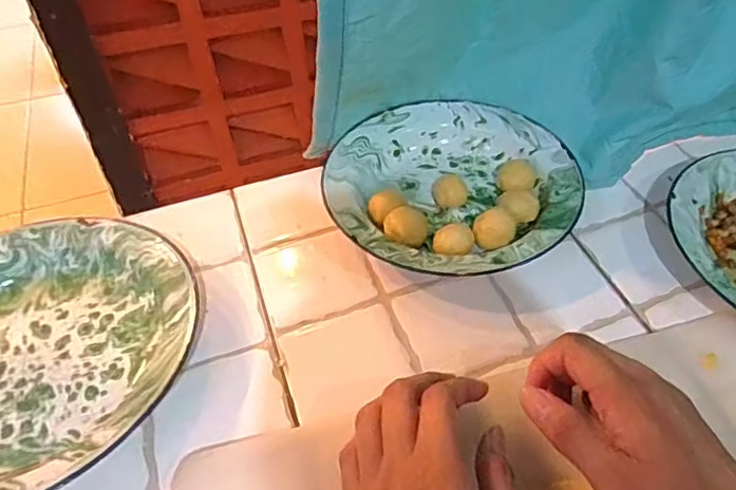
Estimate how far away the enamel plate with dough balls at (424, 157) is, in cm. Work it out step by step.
Opposite edges: (321, 187), (586, 187)
True size ≈ 22.9 cm
Size in pixels = 586 − 321 = 265 px
Focal length ≈ 600 px
Depth = focal length × true size / size in pixels = 600 × 22.9 / 265 = 51.8 cm
